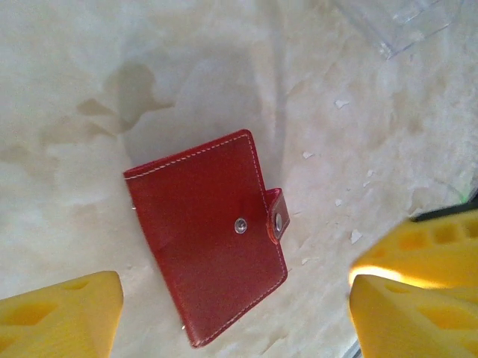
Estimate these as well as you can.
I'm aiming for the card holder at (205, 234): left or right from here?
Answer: Left.
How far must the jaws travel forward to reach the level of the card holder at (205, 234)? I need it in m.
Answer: Approximately 0.060 metres.
